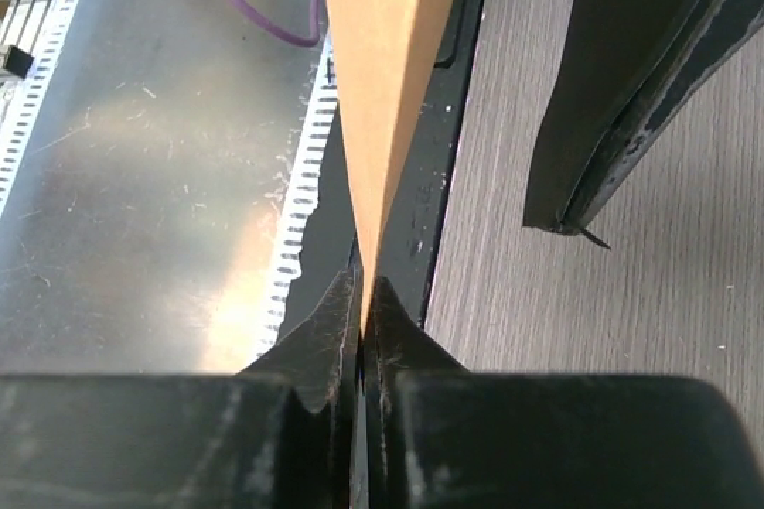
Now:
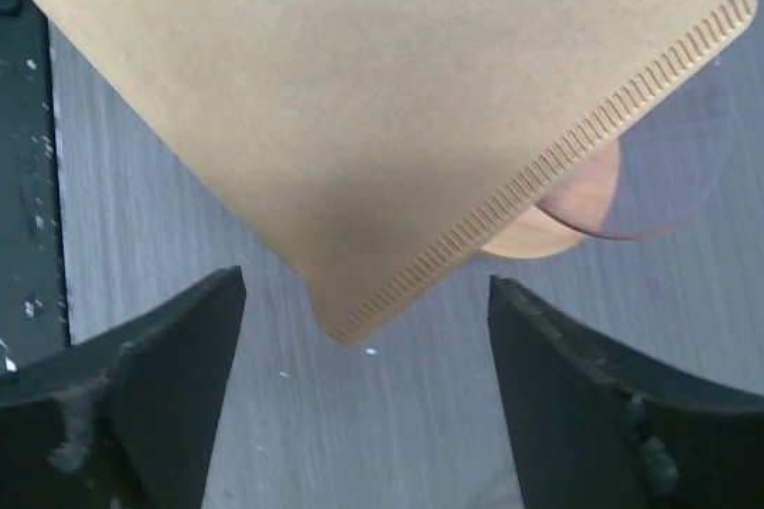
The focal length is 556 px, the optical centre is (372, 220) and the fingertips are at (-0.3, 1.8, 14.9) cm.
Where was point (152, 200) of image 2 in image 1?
[521, 248]
